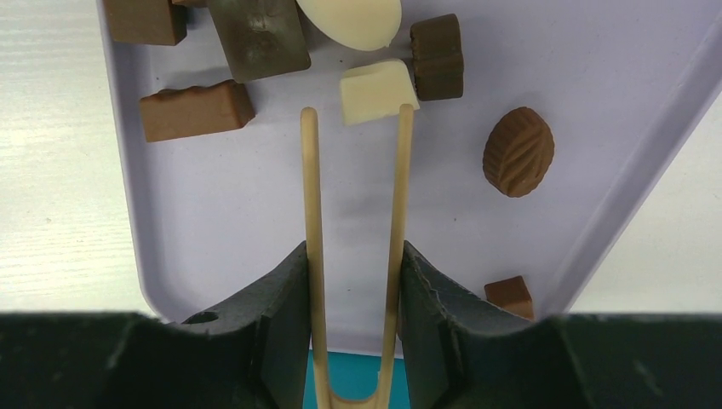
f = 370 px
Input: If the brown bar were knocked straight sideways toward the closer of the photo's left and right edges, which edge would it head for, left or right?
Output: left
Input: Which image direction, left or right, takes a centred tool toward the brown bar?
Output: left
